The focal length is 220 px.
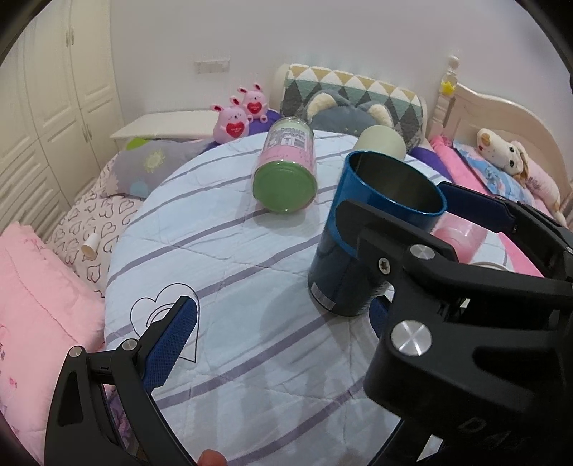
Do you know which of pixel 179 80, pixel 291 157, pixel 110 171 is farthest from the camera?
pixel 179 80

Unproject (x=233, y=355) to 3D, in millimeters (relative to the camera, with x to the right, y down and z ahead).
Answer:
(-33, 82, 132)

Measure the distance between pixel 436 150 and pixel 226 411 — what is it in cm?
117.4

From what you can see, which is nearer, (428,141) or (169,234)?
(169,234)

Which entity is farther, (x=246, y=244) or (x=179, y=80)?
(x=179, y=80)

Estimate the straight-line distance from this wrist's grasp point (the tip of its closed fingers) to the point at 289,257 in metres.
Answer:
0.06

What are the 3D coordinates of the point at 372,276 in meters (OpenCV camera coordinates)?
(0.052, 0.024, 0.119)

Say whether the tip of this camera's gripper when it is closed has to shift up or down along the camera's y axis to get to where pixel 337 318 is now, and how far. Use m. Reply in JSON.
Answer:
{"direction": "down", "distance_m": 0.029}

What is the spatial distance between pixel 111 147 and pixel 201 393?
189.8 centimetres

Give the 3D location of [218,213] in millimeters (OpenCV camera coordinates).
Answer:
(-66, -23, 222)

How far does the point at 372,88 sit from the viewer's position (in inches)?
29.88

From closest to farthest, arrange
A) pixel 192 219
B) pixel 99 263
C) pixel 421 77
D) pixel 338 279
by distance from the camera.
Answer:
pixel 338 279
pixel 192 219
pixel 99 263
pixel 421 77

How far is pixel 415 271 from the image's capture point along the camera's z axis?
5.1 centimetres

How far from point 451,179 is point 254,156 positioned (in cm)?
75.5

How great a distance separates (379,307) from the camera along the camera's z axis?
99 mm

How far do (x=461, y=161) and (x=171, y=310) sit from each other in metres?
1.18

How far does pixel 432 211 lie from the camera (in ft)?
0.35

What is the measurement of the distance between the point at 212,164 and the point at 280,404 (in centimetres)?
28.7

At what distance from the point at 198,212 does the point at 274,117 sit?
2.461 ft

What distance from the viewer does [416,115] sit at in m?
0.74

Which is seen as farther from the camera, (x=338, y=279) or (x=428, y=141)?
(x=428, y=141)

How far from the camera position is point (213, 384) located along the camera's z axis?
0.12 metres

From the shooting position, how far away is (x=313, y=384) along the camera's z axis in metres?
0.12

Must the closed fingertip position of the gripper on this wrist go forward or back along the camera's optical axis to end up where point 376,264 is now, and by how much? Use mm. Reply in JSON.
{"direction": "back", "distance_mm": 62}

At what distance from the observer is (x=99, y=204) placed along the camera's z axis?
802 millimetres

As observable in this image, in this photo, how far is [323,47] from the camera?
0.76 m

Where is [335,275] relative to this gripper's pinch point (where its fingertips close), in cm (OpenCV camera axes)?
(3.4, -0.9, 0.5)
